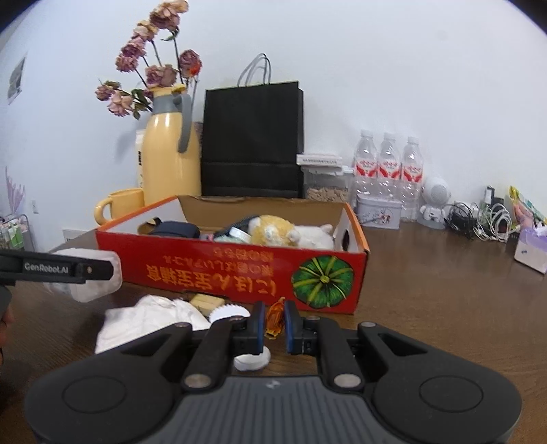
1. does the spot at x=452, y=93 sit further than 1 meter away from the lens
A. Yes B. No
B. No
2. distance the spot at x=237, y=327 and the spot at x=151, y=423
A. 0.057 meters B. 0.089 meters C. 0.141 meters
A. 0.057 meters
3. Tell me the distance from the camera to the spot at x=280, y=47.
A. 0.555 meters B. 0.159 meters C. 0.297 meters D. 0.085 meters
A. 0.555 meters
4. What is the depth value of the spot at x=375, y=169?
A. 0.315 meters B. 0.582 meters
B. 0.582 meters
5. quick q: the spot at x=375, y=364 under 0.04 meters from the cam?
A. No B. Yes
A. No
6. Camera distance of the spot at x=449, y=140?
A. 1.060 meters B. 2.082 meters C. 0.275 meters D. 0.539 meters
D. 0.539 meters
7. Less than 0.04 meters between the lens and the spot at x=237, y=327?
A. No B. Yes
A. No
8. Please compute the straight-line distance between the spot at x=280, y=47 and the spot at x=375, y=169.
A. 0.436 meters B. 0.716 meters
A. 0.436 meters
